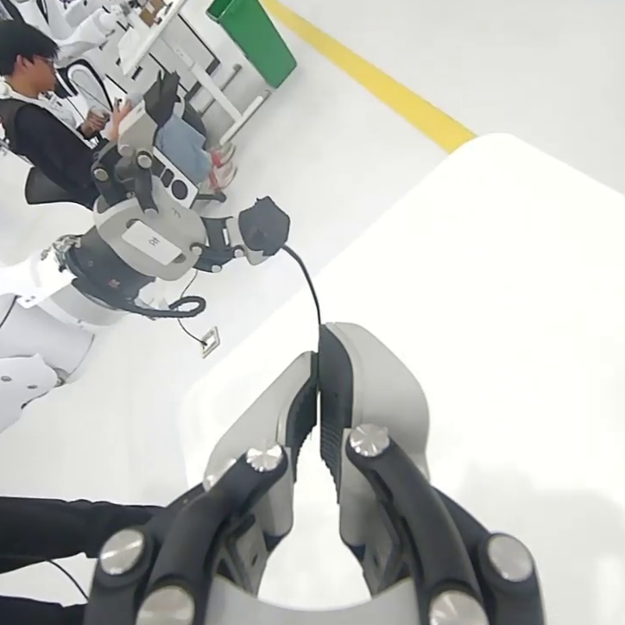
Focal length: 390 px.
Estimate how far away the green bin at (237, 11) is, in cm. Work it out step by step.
True size ≈ 21.1 cm
Opposite edges: (238, 46), (269, 19)
Apparent size = √((269 − 238)² + (46 − 19)²) = 41 px
Distance = focal length × true size ÷ apparent size = 390 × 21.1 ÷ 41 = 200.7 cm
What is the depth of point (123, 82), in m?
2.37
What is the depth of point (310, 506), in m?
0.41
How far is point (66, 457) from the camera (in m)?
2.15
